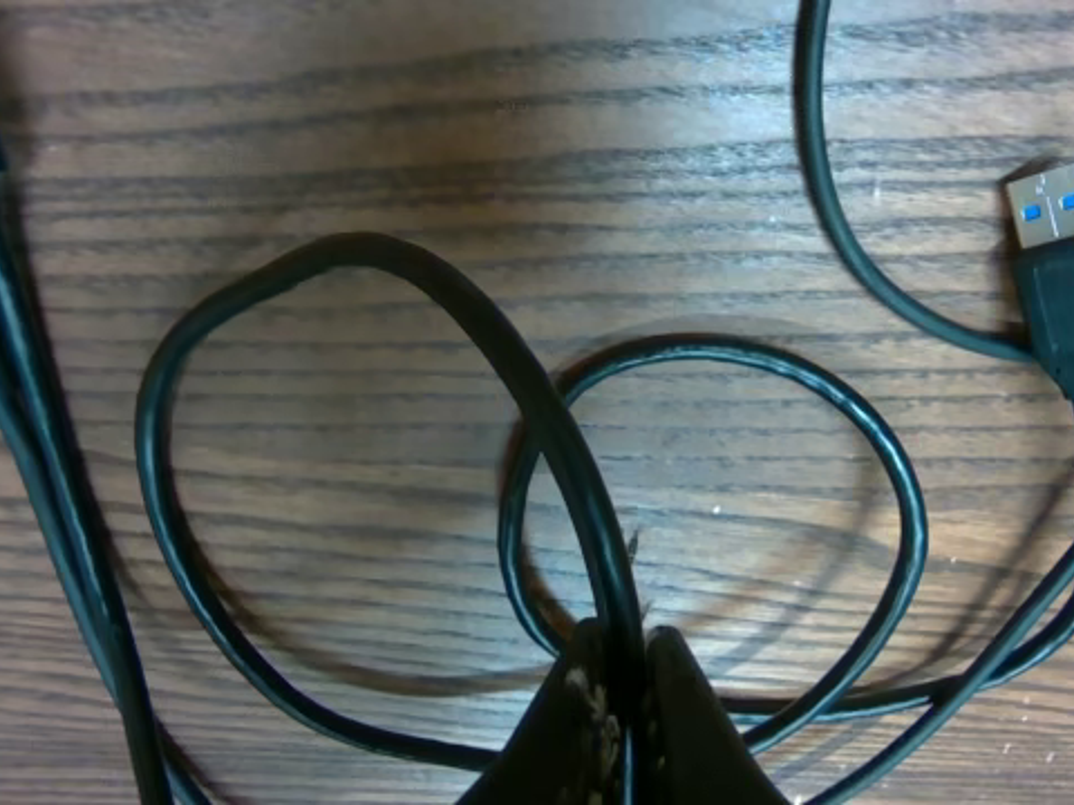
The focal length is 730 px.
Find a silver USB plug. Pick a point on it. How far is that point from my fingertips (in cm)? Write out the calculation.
Where the fingertips would meet: pixel (632, 661), depth: about 9.5 cm
Silver USB plug: pixel (1052, 202), depth: about 13.0 cm
Ahead = object depth - fingertip depth = 13.0 - 9.5 = 3.5 cm
Right of the fingertips: about 7.5 cm
Down from the fingertips: about -7.0 cm
Distance = sqrt(ahead^2 + right^2 + down^2) = sqrt(3.5^2 + 7.5^2 + (-7.0)^2) = 10.8 cm
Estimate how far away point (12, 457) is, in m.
0.13
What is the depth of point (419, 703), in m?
0.16
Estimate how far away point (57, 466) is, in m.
0.13
